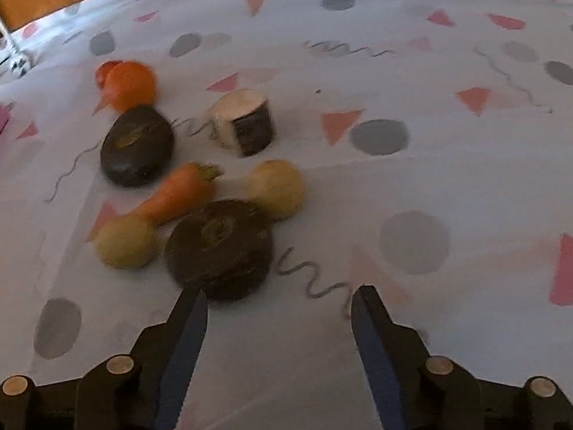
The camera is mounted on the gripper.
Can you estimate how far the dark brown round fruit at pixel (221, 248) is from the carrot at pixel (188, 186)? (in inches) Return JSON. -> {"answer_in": 1.8}
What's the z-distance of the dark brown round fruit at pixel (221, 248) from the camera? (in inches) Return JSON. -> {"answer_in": 5.2}
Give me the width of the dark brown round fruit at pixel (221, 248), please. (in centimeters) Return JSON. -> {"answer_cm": 4.2}
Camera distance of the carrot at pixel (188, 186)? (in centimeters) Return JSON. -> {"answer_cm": 16.5}
